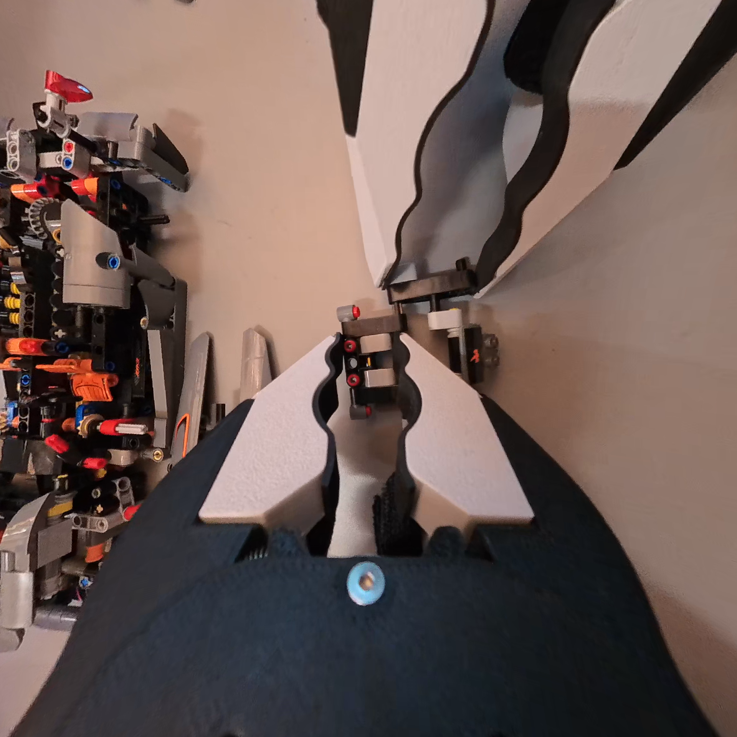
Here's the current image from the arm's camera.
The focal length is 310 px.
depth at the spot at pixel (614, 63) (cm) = 7.4
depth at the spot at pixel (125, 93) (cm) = 19.0
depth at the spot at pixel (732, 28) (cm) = 6.9
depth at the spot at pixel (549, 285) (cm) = 14.7
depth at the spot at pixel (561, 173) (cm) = 9.4
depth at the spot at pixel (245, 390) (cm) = 16.2
